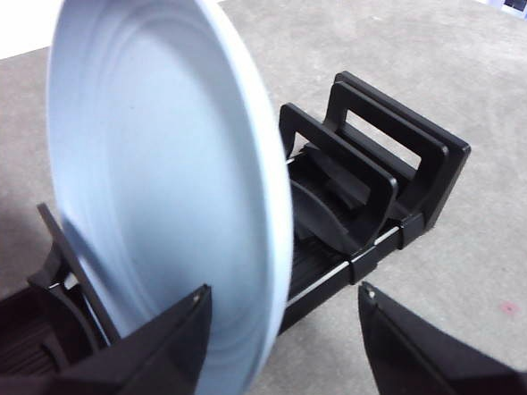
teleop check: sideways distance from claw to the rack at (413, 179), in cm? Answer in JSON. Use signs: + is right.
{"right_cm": 8.9}
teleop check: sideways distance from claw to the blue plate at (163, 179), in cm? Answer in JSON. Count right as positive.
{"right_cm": -5.0}
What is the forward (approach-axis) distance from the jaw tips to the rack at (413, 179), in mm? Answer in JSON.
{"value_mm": 158}
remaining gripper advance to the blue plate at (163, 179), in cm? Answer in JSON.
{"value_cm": 4.5}
